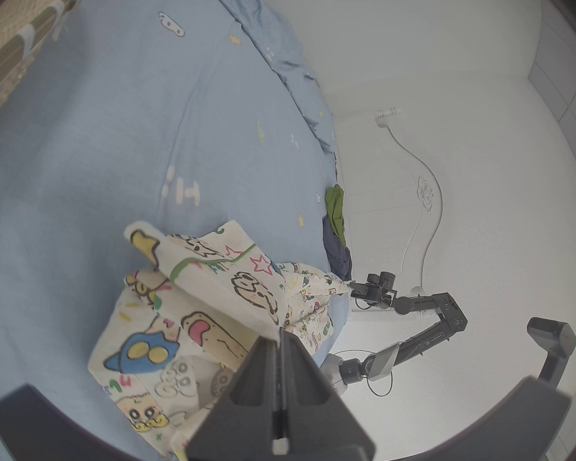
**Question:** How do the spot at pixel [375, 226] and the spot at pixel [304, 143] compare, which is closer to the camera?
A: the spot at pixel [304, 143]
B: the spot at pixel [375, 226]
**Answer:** A

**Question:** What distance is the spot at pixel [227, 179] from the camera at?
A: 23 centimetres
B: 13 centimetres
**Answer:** A

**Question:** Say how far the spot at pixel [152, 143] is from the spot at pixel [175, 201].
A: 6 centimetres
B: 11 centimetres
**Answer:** A

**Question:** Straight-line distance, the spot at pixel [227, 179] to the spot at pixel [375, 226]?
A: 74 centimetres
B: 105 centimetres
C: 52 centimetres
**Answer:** B

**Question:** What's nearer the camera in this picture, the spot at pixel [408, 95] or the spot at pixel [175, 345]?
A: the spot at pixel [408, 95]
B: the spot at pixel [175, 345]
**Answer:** B

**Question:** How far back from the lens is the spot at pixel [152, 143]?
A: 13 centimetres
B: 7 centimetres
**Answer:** A

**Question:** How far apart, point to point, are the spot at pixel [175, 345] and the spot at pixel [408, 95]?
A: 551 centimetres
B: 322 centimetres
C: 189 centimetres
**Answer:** C

